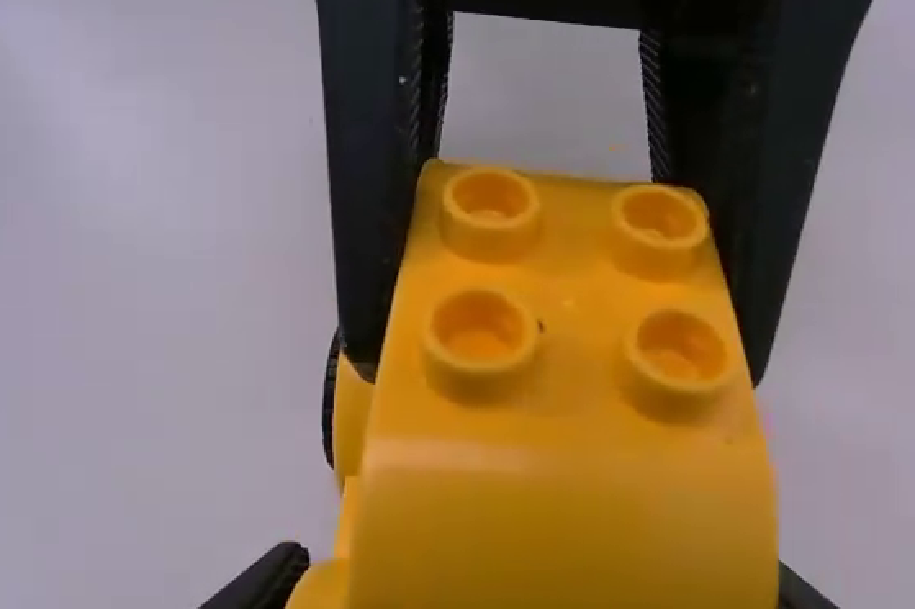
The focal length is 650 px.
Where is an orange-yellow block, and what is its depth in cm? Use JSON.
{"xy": [563, 547], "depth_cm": 4.9}
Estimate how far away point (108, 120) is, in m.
0.171
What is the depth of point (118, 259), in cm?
14.2
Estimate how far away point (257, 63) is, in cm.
19.2
